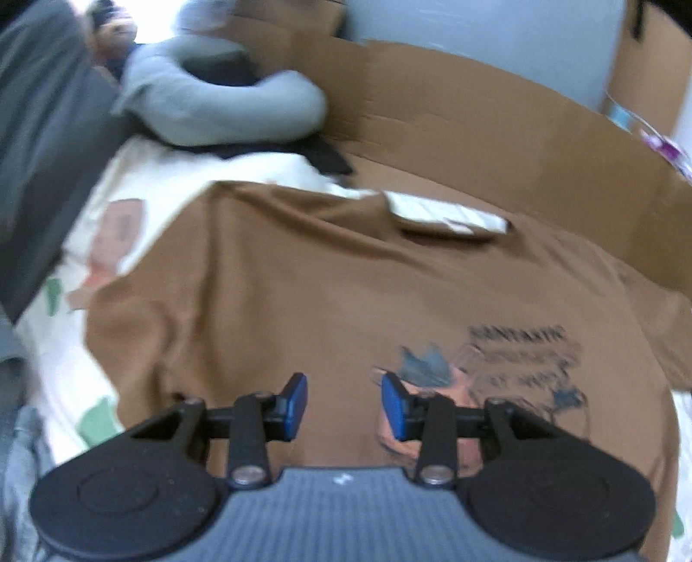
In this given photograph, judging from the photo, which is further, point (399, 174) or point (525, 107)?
point (399, 174)

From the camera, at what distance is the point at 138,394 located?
0.599ft

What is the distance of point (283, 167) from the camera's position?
12.42 inches

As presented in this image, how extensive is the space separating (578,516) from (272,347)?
21.2 centimetres

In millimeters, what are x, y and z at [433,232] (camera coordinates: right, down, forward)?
(85, -63, 311)

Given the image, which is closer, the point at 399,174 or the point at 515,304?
the point at 515,304

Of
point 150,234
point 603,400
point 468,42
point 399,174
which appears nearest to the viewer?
point 603,400

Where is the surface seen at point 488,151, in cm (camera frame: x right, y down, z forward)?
(20.9, -21.3, 41.3)

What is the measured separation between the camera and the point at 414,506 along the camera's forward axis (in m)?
0.05

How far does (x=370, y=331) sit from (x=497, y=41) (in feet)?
1.41

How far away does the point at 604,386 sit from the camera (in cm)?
22.1

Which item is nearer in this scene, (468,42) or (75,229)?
(75,229)

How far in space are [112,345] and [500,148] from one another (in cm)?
52.1

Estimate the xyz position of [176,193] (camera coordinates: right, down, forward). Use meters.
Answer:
(-0.175, -0.103, 0.282)

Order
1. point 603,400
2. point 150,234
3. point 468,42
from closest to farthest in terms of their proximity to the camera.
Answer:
point 603,400
point 150,234
point 468,42

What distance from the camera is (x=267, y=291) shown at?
249 millimetres

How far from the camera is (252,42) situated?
0.36 metres

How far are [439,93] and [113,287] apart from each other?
46.0cm

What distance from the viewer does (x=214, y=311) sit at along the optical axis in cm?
22.9

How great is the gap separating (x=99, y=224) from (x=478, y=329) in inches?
15.92

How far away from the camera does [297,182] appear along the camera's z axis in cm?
31.8

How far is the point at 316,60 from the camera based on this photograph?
0.38 meters

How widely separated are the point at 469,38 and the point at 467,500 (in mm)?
509
